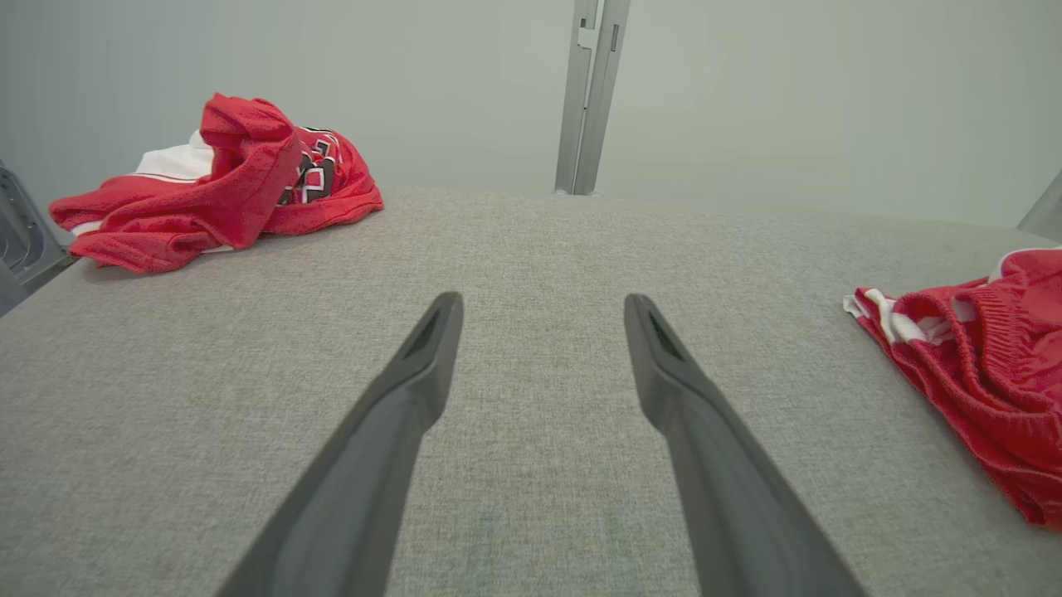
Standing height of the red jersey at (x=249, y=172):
9 cm
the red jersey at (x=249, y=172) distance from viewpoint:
25 cm
